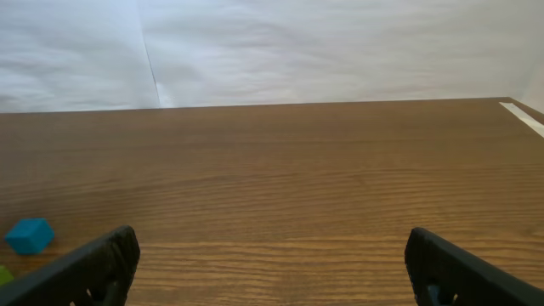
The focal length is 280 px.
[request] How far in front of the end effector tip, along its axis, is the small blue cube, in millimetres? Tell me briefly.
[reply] 142 millimeters forward.
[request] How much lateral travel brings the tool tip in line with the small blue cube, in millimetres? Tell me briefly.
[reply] It's 263 millimeters left.
